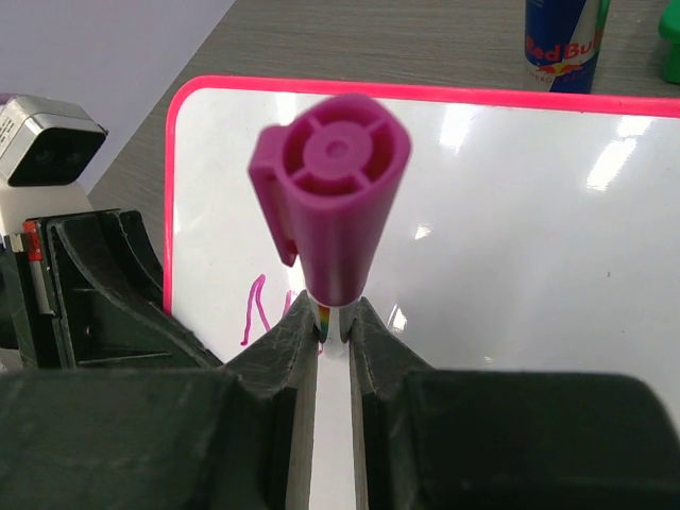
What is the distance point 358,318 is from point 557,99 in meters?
0.104

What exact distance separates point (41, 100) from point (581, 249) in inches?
10.00

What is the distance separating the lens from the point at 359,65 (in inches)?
18.84

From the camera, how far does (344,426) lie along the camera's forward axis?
20.2 cm

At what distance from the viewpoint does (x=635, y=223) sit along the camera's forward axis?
14.0 centimetres

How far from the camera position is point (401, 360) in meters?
0.086

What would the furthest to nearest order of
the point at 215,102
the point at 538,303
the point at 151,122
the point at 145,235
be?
the point at 151,122 → the point at 145,235 → the point at 215,102 → the point at 538,303

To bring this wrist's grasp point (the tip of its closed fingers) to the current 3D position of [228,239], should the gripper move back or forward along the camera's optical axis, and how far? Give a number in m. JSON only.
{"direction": "forward", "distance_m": 0.061}

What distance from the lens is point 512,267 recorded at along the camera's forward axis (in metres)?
0.159

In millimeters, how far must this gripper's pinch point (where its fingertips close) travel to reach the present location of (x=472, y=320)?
60

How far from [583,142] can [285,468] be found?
14.0 centimetres

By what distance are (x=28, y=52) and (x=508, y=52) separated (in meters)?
0.564

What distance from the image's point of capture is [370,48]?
485mm

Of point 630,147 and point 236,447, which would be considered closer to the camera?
point 236,447

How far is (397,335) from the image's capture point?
0.603ft

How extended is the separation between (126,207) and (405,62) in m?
0.378

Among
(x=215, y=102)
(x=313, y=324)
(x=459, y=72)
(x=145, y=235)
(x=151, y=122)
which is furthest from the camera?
(x=151, y=122)

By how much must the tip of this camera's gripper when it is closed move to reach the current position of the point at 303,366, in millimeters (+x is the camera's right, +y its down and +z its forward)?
(-5, 5, -65)

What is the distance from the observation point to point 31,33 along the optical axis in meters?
0.507

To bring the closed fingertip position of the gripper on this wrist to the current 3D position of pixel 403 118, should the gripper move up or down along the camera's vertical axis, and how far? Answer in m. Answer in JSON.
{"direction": "up", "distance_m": 0.072}

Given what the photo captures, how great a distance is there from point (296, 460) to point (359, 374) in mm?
19

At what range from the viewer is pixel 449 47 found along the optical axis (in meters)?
0.441

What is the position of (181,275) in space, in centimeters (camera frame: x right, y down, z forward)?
(-8.7, 1.2, 22.6)

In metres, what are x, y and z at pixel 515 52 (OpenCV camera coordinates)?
(0.172, -0.199, 0.407)

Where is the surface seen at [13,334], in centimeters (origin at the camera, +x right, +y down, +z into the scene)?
(-18.1, 4.4, 22.7)

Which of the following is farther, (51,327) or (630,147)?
(51,327)

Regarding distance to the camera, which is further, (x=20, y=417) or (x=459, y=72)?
(x=459, y=72)
